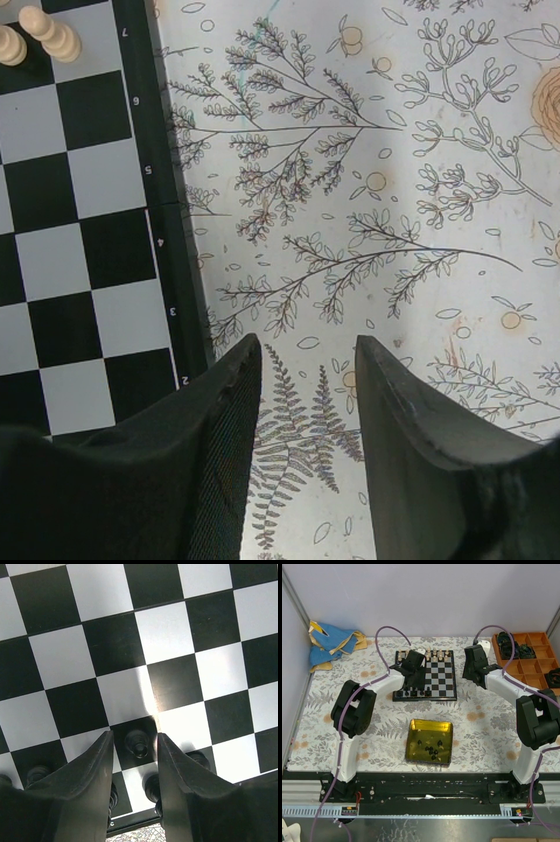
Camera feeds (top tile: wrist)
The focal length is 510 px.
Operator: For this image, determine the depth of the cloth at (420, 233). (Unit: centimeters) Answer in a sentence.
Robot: The estimated depth of the cloth at (420, 233) from the camera is 23.3 cm.
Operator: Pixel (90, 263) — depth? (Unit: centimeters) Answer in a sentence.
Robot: The distance from the camera to pixel (90, 263) is 23.7 cm.
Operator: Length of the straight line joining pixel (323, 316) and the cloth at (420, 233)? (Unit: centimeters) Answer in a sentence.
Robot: In the real scene, pixel (323, 316) and the cloth at (420, 233) are separated by 6.0 cm, point to point.
